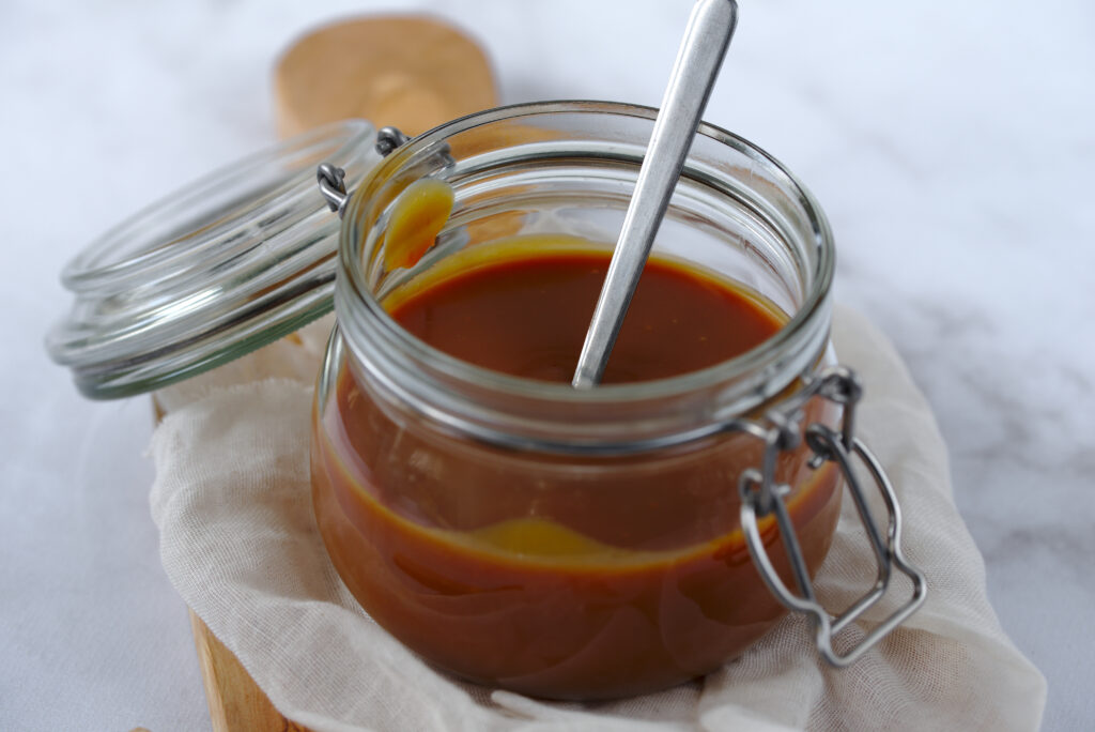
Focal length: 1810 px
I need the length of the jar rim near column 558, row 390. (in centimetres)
~8.6 cm.

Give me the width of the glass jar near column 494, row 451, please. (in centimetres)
~10.9 cm.

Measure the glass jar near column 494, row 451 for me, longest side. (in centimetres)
~16.2 cm.

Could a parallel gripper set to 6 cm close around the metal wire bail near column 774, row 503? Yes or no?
Yes.

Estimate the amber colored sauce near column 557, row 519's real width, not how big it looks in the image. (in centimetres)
~9.6 cm.

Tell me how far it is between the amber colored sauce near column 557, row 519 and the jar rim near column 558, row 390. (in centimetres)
~2.7 cm.

